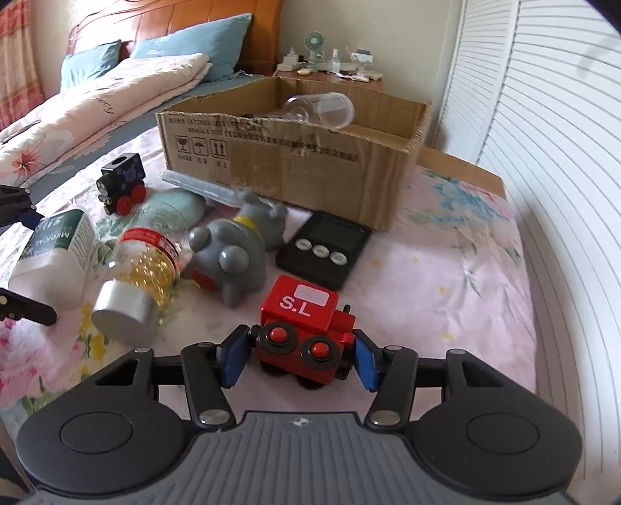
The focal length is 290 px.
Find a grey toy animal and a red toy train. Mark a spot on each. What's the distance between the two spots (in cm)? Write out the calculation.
Grey toy animal: at (227, 263), depth: about 16.5 cm
Red toy train: at (305, 337), depth: about 12.7 cm
Difference across the image: about 5.5 cm
Depth difference = 16.5 - 12.7 = 3.8 cm
Distance = sqrt(difference across the image^2 + depth difference^2) = sqrt(5.5^2 + 3.8^2) = 6.7 cm
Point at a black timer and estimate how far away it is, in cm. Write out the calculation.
Location: (324, 249)
Edge pixels: (295, 234), (355, 262)
Span in pixels = sqrt((355 - 295)^2 + (262 - 234)^2) = 66 px
Physical span: about 5.0 cm
Distance = focal length * physical span / span in pixels = 290 * 5.0 / 66 = 22.0 cm
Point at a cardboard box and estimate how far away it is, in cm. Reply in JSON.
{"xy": [350, 172], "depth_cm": 20.7}
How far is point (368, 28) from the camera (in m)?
1.022
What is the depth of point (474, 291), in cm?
19.3
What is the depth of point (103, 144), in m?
0.593
